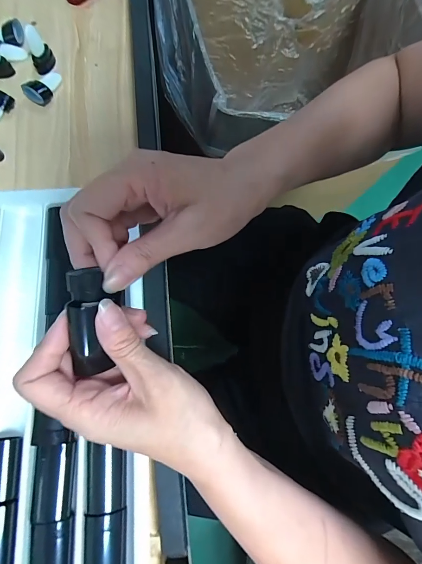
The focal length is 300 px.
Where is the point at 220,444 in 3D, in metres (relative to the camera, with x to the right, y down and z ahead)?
(0.006, 0.098, 0.184)

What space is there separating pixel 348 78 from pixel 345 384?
271mm

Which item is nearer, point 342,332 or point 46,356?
point 46,356

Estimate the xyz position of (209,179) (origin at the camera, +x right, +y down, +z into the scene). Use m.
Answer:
(-0.001, -0.061, 0.183)

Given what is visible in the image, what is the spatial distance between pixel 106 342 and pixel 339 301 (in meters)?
0.181

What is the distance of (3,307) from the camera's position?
31.7 cm

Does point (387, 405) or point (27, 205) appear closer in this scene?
point (387, 405)

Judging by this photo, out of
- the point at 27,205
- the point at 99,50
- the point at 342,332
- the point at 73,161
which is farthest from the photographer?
the point at 99,50

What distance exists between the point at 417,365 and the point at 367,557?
153 millimetres

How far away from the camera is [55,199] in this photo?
32.8 cm

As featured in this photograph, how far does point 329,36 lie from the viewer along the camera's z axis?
73.9 cm

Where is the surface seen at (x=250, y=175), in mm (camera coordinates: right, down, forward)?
(26, -71, 205)

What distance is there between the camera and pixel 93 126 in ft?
1.219

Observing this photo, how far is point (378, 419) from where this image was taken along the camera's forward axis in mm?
192

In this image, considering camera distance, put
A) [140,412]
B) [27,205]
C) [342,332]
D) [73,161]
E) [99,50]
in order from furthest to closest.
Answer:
[99,50], [73,161], [27,205], [342,332], [140,412]

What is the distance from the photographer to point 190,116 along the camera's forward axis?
549 mm

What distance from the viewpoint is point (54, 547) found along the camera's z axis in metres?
0.244

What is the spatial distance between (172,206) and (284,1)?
0.739m

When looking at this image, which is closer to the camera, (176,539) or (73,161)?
(176,539)

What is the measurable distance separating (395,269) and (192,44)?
1.696 ft

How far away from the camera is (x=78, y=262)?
0.198 meters

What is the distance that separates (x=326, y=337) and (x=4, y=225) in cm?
34.7

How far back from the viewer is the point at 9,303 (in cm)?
32.0
